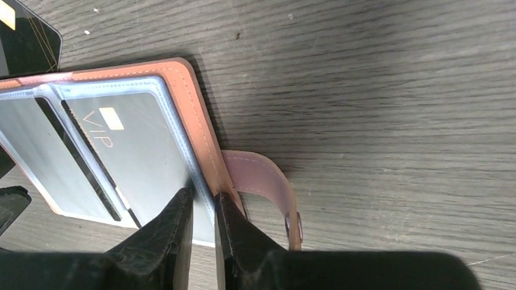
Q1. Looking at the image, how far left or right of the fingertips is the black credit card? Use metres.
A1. left: 0.086

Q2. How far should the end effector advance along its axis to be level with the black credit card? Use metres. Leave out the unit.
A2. 0.055

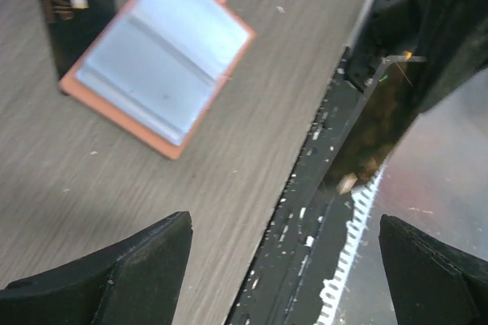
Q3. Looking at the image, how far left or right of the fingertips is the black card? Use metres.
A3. left: 0.164

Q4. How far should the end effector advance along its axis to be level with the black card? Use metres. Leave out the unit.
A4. 0.197

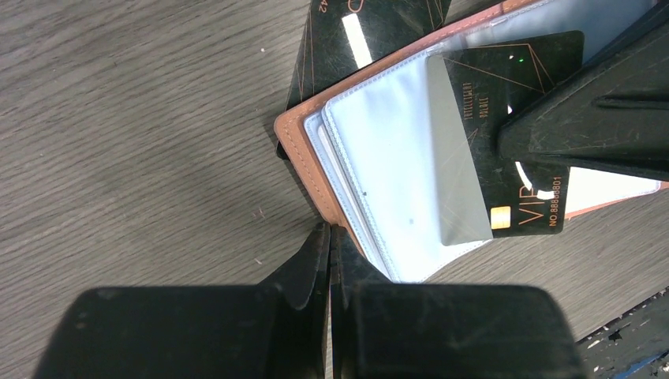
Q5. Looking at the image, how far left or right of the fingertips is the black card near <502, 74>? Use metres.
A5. right: 0.070

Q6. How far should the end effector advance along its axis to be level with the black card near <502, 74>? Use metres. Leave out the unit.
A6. 0.039

